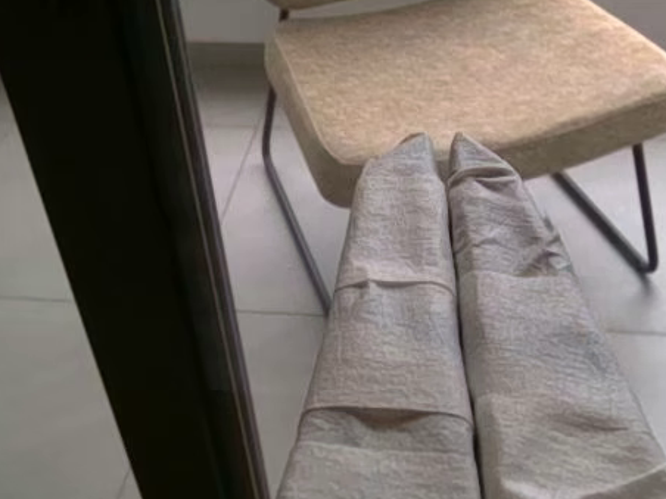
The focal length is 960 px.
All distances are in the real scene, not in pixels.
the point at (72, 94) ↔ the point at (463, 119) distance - 0.90 m
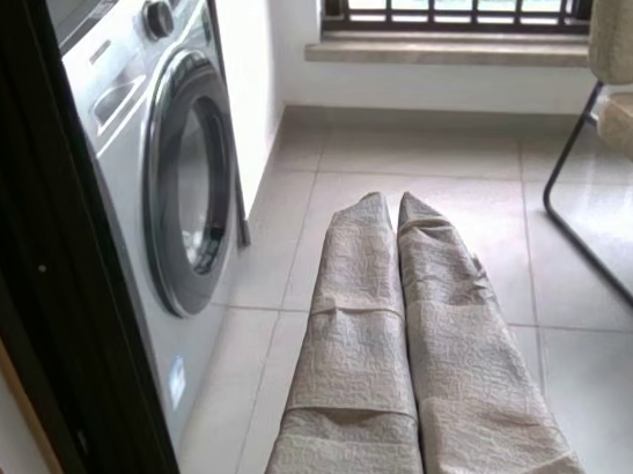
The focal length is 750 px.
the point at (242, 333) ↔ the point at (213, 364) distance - 0.10 m
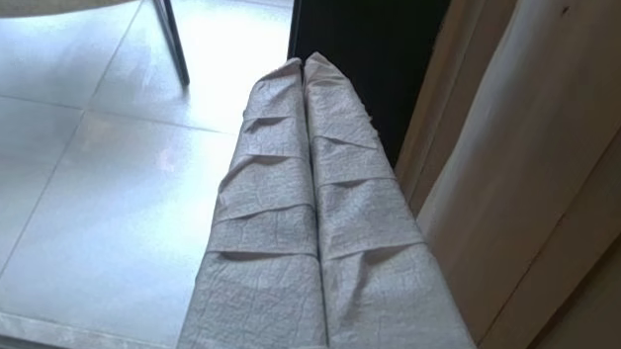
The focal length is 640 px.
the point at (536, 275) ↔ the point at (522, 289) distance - 0.02 m
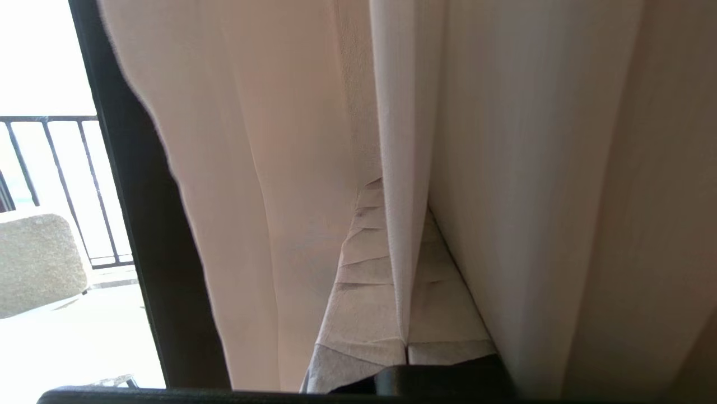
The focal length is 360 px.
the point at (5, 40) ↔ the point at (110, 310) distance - 1.10 m
